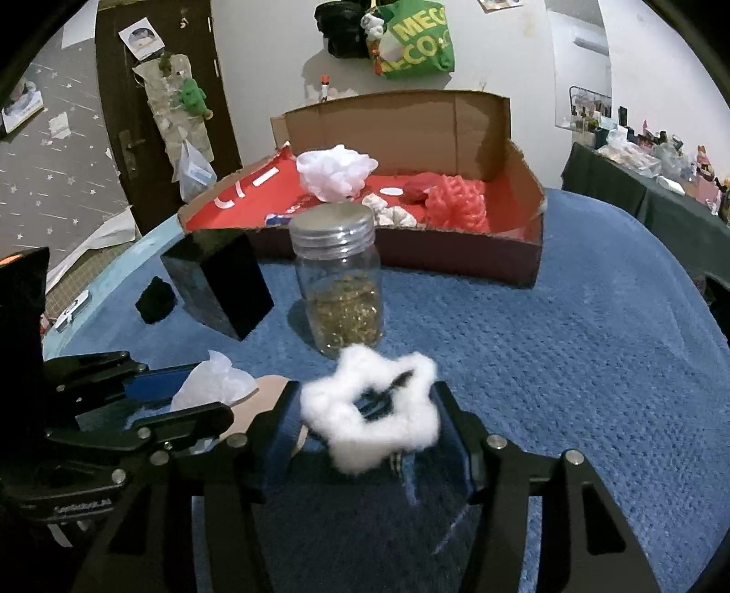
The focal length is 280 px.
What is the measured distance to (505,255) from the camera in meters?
0.165

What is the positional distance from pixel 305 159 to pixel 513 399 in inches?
13.09

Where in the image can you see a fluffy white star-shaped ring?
(338, 438)

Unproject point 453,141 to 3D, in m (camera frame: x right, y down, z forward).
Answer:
(0.126, -0.251, 0.330)

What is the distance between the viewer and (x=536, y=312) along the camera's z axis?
0.163 meters

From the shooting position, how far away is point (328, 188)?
0.304 m

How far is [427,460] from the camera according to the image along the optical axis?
0.357 feet

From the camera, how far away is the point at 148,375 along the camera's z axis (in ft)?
0.413

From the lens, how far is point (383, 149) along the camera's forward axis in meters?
0.376

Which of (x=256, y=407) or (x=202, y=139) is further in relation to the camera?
(x=202, y=139)

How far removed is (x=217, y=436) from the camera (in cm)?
12.0

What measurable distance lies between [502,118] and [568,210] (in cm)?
15.1

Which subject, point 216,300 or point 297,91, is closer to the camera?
point 216,300

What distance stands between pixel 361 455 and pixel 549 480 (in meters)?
0.065

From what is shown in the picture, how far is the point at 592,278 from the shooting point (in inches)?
7.06

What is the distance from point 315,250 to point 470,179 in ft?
1.133

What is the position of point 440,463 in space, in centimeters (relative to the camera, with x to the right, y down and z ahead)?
(3.2, 6.4, 10.7)

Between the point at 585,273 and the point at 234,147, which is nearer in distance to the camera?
the point at 585,273
